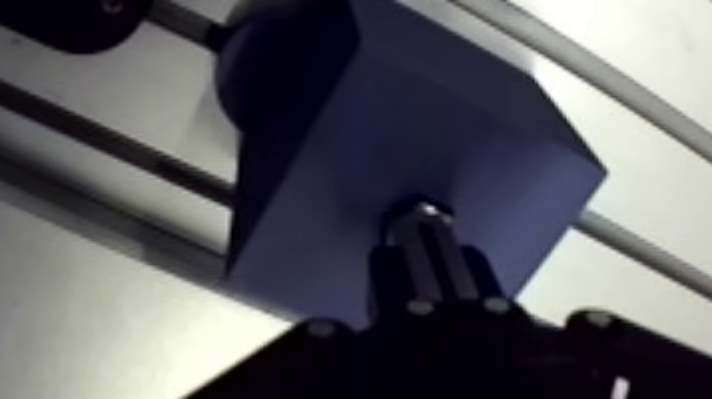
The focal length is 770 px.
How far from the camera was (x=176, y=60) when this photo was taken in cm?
24.1

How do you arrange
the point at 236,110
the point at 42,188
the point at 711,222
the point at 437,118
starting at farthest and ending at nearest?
the point at 711,222
the point at 42,188
the point at 236,110
the point at 437,118

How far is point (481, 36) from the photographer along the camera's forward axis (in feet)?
0.809

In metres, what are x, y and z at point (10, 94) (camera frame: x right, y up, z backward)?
(-0.120, 0.037, -0.247)

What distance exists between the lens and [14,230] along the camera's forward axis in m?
0.252

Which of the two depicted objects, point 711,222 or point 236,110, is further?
point 711,222

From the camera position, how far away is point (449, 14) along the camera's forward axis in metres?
0.242

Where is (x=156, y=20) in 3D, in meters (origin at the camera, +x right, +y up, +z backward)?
(-0.064, 0.058, -0.237)

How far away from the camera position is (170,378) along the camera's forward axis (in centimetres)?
29.1

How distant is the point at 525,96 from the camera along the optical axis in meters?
0.218

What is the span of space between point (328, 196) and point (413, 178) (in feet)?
0.071

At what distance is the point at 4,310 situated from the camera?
0.269 meters

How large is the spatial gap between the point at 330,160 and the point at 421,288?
4.7 cm

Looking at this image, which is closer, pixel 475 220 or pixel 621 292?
pixel 475 220

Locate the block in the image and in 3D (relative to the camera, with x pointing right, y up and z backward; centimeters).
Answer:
(393,166), at (0.9, 0.8, -18.7)

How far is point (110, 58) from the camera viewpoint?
0.238 m

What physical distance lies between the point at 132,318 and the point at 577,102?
180 millimetres

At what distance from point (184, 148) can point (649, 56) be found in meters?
0.166
